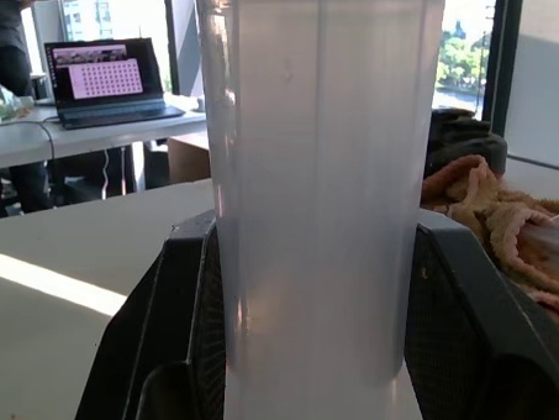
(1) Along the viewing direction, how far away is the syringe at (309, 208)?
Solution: 74 millimeters.
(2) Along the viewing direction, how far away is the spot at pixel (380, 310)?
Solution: 81 millimeters.
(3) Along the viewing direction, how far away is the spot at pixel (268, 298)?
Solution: 81 millimeters.
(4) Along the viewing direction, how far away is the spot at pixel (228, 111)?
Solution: 74 millimeters.
